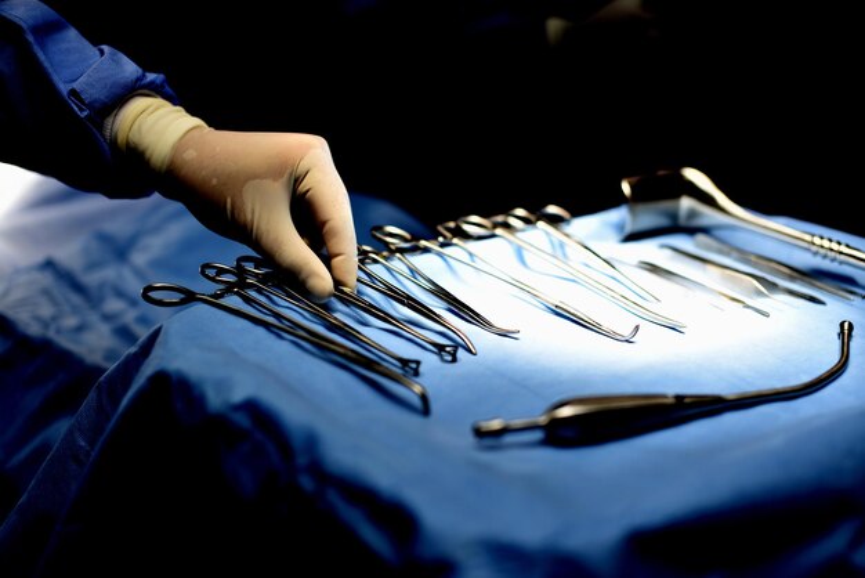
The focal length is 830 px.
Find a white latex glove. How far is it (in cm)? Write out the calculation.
Position in the image: (253, 188)
Endpoints: (123, 108), (355, 255)
Span in pixels = sqrt((355 - 123)^2 + (255 - 108)^2) = 275 px
Real span ≈ 21.8 cm
Depth = focal length * real span / span in pixels = 830 * 21.8 / 275 = 65.8 cm
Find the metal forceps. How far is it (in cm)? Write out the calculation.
Position in the image: (301, 335)
Endpoints: (147, 285), (429, 396)
Span in pixels = sqrt((429 - 147)^2 + (396 - 285)^2) = 303 px
Real span ≈ 19.8 cm
Depth = focal length * real span / span in pixels = 830 * 19.8 / 303 = 54.2 cm
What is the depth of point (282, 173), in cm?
65.2
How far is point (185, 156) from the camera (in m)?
0.69
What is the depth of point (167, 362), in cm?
47.2
